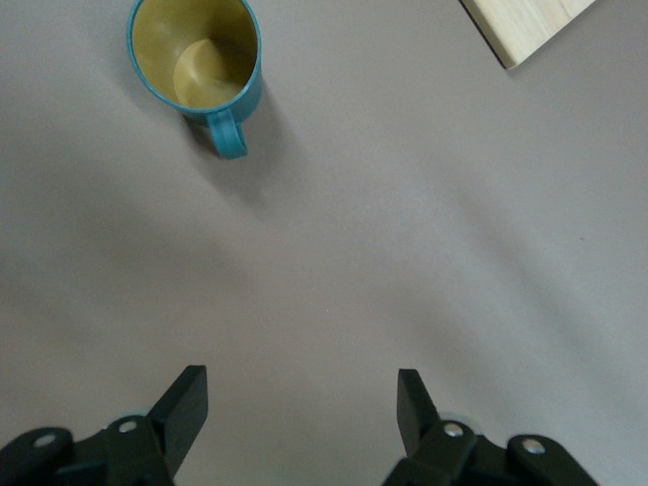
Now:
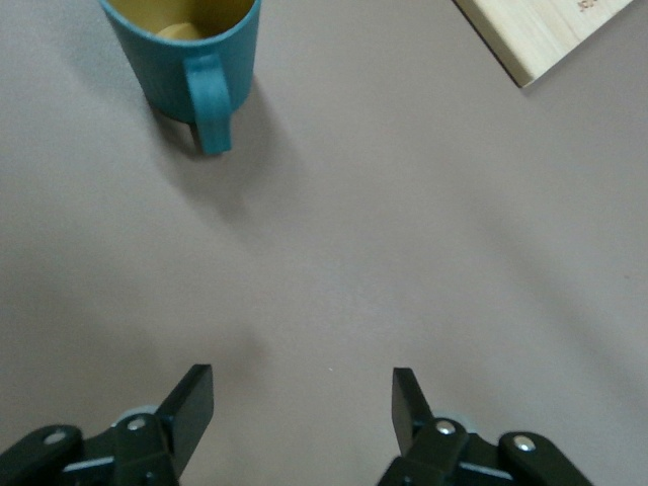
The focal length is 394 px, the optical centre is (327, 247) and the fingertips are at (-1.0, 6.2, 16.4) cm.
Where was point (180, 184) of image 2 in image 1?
[210, 178]
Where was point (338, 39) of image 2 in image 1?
[338, 38]
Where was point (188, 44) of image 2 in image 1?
[208, 109]
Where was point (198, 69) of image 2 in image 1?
[217, 122]
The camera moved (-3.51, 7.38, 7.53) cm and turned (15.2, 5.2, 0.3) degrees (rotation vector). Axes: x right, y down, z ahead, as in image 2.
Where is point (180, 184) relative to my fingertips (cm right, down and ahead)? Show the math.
In image 1: (210, 178)
Lens distortion: small
With the camera's turn undone = (210, 178) rotated by (-15.2, -5.2, -0.3) degrees = (171, 284)
Parallax in y = 284 - 184 = 100 px
Pixels from centre = 284 - 247 = 37 px
Depth = (focal length * move down - pixels from centre * move ahead) / parallax = (394 * 7.38 - 37 * 7.53) / 100 = (2907.72 - 278.61) / 100 = 2629.11 / 100 = 26.3 cm
Right of the camera = (x - centre x) * depth / focal length = (180 - 327) * 26.3 / 394 = -9.8 cm
Down from the camera = (y - centre y) * depth / focal length = (184 - 247) * 26.3 / 394 = -4.2 cm
From the fingertips = (right, down, depth) - fingertips = (-9.8, -4.2, 26.3) - (-1.0, 6.2, 16.4) = (-8.8, -10.4, 9.9) cm
Between the fingers? no
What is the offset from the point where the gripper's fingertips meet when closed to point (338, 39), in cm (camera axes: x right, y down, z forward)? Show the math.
In image 1: (338, 38)
Lens distortion: small
With the camera's turn undone = (338, 38) rotated by (-15.2, -5.2, -0.3) degrees = (302, 158)
Parallax in y = 158 - 39 = 119 px
Pixels from centre = 158 - 247 = -89 px
Depth = (focal length * move down - pixels from centre * move ahead) / parallax = (394 * 7.38 - (-89) * 7.53) / 119 = (2907.72 - (-670.17)) / 119 = 3577.89 / 119 = 30.1 cm
Right of the camera = (x - centre x) * depth / focal length = (338 - 327) * 30.1 / 394 = 0.8 cm
Down from the camera = (y - centre y) * depth / focal length = (39 - 247) * 30.1 / 394 = -15.9 cm
From the fingertips = (right, down, depth) - fingertips = (0.8, -15.9, 30.1) - (-1.0, 6.2, 16.4) = (1.8, -22.1, 13.7) cm
Between the fingers? no
